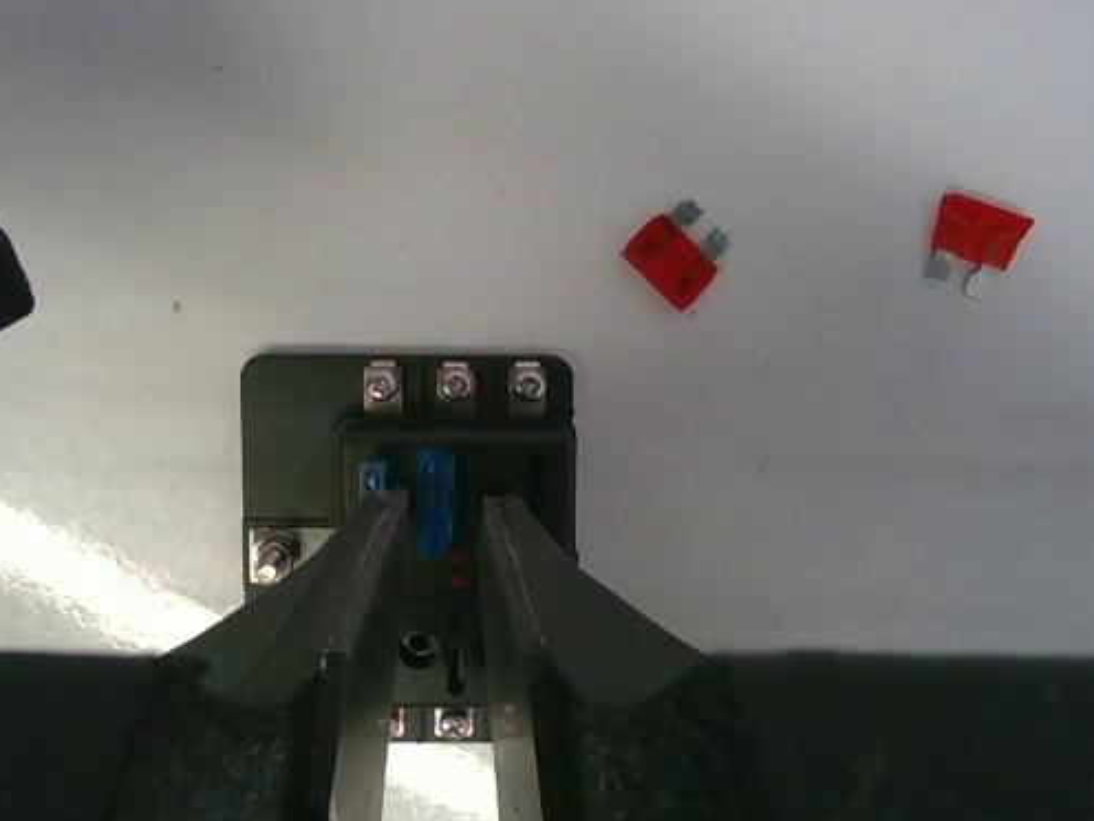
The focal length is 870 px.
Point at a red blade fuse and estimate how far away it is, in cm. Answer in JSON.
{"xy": [978, 235], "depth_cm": 18.6}
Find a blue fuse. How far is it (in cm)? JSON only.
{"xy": [435, 495], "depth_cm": 16.7}
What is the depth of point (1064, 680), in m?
0.034
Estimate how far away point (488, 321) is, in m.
0.188
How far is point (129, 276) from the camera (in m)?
0.185
